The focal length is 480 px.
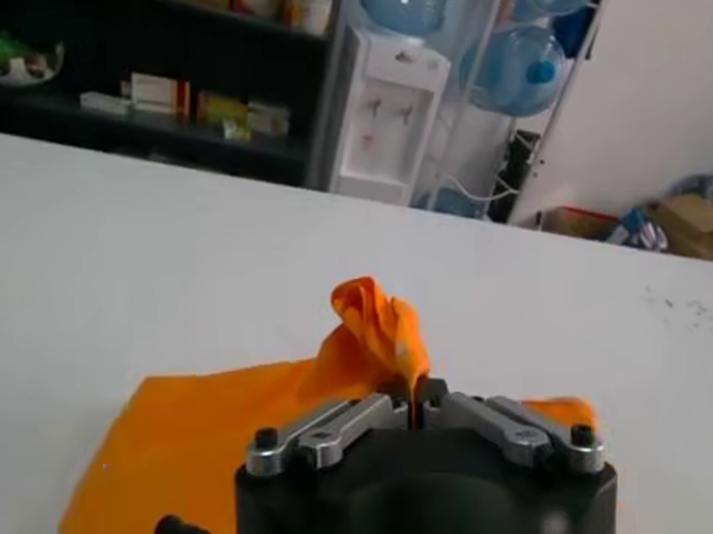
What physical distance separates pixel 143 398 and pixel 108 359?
0.06m

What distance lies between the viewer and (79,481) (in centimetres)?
26.6

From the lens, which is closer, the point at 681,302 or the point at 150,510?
the point at 150,510

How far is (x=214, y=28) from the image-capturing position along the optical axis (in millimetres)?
1641

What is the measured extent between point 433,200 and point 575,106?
77.5 cm

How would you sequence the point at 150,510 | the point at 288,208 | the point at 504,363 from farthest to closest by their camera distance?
the point at 288,208
the point at 504,363
the point at 150,510

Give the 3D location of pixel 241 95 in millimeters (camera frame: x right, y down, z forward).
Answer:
(-416, -627, 1769)

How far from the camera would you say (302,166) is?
1.69 meters

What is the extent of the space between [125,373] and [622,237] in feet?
7.38

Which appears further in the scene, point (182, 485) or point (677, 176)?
point (677, 176)

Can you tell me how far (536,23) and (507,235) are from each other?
120.9cm

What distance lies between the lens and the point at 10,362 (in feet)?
1.05

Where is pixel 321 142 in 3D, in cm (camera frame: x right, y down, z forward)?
(-12.2, -44.4, 172.6)

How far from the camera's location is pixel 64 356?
13.15 inches

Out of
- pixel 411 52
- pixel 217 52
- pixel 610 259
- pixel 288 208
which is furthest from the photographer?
pixel 217 52

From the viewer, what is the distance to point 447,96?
176.8 centimetres

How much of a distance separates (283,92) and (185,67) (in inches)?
13.54

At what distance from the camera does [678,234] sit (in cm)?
201.9

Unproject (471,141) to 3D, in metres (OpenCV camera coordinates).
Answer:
(0.481, -0.524, 1.970)

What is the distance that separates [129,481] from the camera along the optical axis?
0.28 meters

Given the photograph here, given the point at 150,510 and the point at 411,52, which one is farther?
the point at 411,52

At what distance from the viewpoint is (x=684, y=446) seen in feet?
1.27

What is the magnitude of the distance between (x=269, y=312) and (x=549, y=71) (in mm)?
1330
